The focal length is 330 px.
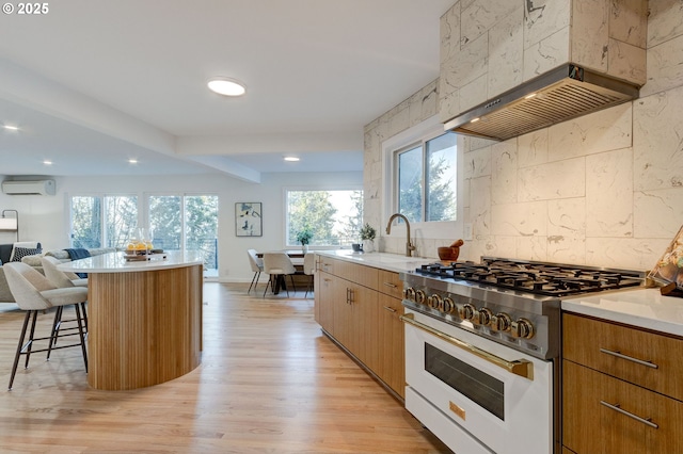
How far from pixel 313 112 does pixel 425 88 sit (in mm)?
1234

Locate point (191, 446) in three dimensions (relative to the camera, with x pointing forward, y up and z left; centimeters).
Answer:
(176, -117, 80)

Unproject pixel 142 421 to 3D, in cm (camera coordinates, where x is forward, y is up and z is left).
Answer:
(200, -117, 120)

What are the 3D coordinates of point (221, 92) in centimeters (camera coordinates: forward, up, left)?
(281, 114, 102)

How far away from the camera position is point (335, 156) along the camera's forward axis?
213 inches

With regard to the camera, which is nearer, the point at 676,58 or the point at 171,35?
the point at 676,58

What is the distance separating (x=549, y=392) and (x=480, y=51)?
1.49 meters

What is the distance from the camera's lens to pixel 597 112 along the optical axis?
1509 mm

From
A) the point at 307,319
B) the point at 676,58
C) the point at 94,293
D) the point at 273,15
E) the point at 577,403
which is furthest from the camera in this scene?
the point at 307,319

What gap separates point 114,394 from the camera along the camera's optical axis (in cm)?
233

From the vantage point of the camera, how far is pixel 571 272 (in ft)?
4.84

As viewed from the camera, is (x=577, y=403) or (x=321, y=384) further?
(x=321, y=384)

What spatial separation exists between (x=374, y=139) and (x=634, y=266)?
8.93 feet

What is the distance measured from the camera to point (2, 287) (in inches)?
170

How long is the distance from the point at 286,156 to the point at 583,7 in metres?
4.48

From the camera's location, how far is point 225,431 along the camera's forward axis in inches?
74.6

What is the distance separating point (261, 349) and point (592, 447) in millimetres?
2745

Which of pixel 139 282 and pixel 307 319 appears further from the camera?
pixel 307 319

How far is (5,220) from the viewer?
288 inches

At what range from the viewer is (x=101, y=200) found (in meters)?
7.51

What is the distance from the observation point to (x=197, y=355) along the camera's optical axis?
287 centimetres

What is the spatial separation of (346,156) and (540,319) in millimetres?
4626

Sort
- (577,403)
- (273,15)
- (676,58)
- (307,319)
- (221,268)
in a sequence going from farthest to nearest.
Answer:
(221,268) > (307,319) > (273,15) > (676,58) > (577,403)
